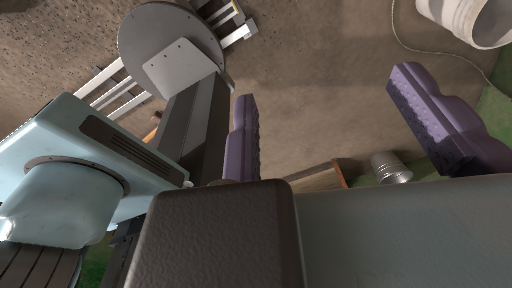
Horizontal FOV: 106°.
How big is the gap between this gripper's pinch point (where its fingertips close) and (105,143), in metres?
0.35

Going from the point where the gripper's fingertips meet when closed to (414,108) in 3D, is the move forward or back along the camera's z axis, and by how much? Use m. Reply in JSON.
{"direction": "back", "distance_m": 0.031}

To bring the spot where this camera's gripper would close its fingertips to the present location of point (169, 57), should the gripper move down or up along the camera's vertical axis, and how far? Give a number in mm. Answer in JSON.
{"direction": "up", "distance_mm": 337}

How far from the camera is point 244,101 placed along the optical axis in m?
0.11

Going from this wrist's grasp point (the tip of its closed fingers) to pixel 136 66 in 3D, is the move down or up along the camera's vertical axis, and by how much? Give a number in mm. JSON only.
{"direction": "up", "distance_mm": 313}

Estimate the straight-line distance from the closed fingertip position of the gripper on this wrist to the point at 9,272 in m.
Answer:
0.37

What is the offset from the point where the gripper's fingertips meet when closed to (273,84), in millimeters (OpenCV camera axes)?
(111, -355, 1114)

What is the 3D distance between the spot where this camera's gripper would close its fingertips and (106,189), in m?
0.37

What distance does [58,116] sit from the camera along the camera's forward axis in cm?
29.2

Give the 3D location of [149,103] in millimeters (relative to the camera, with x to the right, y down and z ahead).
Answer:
(-702, -267, 1272)

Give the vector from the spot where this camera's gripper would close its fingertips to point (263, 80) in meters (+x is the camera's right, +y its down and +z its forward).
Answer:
(0.046, -0.372, 1.089)

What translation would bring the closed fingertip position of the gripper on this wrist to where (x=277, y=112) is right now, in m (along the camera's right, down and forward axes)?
(0.155, -0.204, 1.284)

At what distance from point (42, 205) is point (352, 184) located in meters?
2.33

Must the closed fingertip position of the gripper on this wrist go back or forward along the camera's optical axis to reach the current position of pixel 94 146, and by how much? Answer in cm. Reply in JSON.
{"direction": "forward", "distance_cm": 20.5}

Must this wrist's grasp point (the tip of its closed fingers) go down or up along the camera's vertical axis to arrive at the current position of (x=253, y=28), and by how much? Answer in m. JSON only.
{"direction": "up", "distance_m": 0.533}

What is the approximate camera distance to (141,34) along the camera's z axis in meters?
0.75

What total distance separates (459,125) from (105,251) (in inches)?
144.47

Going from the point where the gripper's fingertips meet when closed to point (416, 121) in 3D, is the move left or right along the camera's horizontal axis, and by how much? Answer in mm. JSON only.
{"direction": "right", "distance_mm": 71}

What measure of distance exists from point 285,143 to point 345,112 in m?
0.52

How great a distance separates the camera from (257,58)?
1102 millimetres
